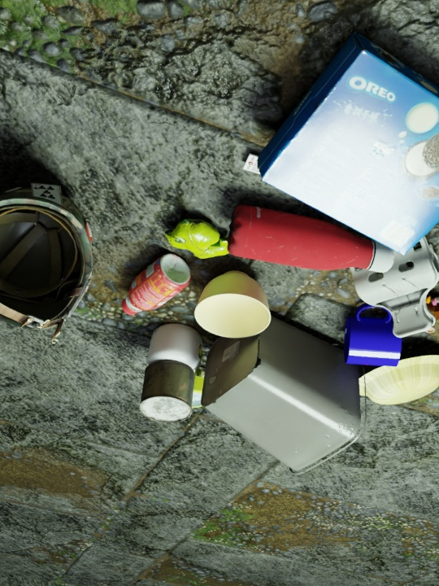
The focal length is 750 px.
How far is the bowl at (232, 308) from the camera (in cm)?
117.6
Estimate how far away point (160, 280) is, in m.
1.155
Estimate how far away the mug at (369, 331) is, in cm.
123.6
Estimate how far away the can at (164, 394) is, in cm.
129.2
